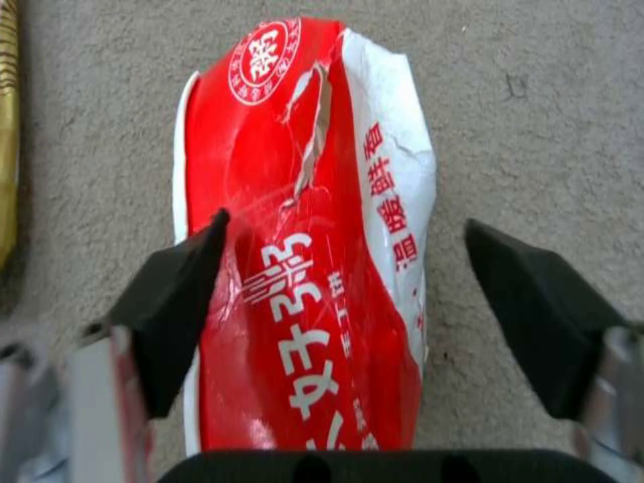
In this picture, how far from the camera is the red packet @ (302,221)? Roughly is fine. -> I'd say 4 inches.
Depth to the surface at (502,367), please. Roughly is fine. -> Somewhere near 5 inches.
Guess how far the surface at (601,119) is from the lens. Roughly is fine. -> 6 inches, roughly.
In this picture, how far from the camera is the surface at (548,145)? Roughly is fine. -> The camera is 6 inches from the surface at (548,145).
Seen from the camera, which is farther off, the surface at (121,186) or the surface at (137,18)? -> Farther: the surface at (137,18)
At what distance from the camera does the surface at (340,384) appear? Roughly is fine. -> 4 inches from the camera.
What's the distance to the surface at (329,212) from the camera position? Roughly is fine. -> Around 4 inches.
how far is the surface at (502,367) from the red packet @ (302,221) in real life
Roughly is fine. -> The distance is about 4 inches.
